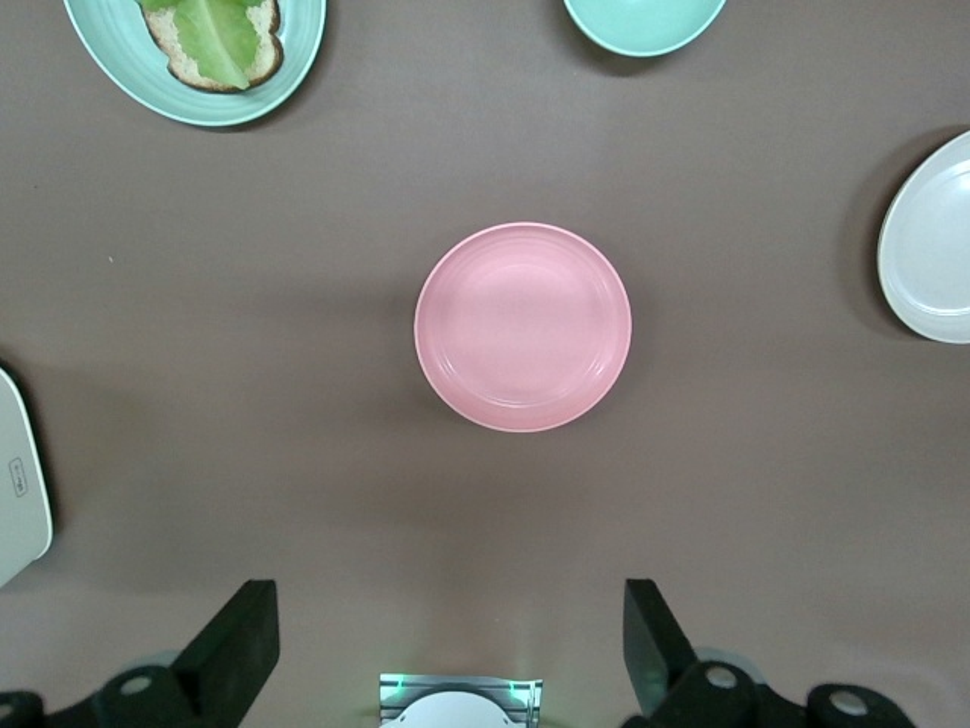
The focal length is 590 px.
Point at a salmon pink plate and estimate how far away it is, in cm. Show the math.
Pixel: (523, 325)
Endpoints: (414, 328), (632, 328)
Apparent size = 632 − 414 = 218 px
Actual size ≈ 20.0 cm
Distance = focal length × actual size ÷ apparent size = 590 × 20.0 ÷ 218 = 54.1 cm
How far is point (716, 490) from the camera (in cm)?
62.0
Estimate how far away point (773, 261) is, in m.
0.543
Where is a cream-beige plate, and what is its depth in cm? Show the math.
Pixel: (932, 258)
Endpoints: (923, 161), (923, 335)
Apparent size = 335 − 161 = 174 px
Actual size ≈ 15.9 cm
Distance = focal length × actual size ÷ apparent size = 590 × 15.9 ÷ 174 = 53.9 cm
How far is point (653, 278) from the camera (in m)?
0.547
